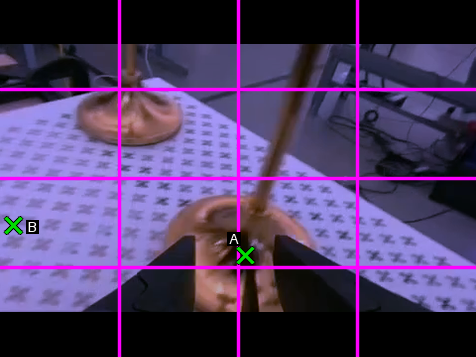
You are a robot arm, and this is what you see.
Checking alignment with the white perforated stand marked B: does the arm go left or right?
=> left
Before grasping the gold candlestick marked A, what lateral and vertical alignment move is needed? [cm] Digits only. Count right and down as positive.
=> 0.6, 0.9
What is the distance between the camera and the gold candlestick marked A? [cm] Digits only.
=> 12.2
